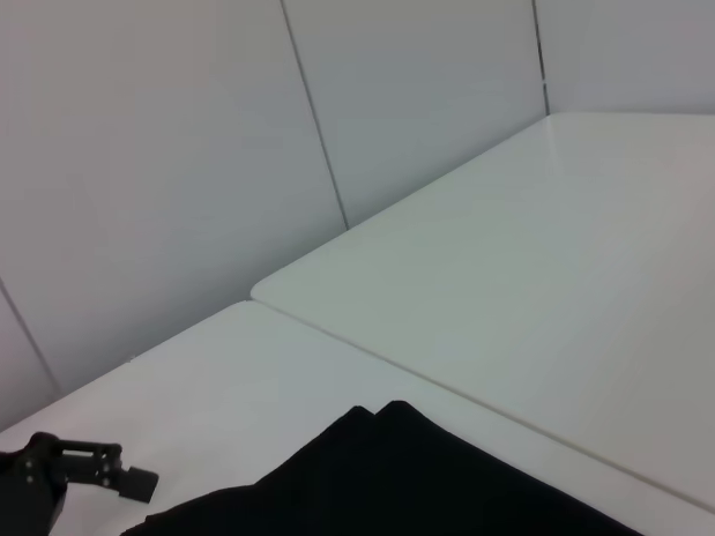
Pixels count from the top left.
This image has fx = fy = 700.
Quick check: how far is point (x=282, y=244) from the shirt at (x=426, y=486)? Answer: The direct distance between point (x=282, y=244) and the shirt at (x=426, y=486) works out to 47.0 centimetres.
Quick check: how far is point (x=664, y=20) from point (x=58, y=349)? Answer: The direct distance between point (x=664, y=20) and point (x=58, y=349) works out to 81.7 centimetres.
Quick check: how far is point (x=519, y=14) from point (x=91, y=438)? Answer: The direct distance between point (x=519, y=14) and point (x=91, y=438) works out to 77.3 centimetres.
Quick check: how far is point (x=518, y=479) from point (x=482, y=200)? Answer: The direct distance between point (x=518, y=479) and point (x=482, y=200) works out to 47.4 centimetres.
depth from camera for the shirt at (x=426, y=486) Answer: The estimated depth of the shirt at (x=426, y=486) from the camera is 46.1 centimetres.
